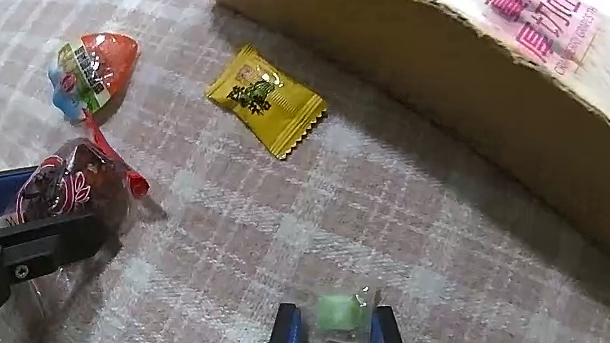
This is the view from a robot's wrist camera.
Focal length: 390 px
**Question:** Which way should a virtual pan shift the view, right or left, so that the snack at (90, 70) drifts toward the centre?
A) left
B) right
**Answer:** A

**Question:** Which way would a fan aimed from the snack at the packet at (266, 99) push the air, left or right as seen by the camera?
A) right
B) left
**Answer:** A

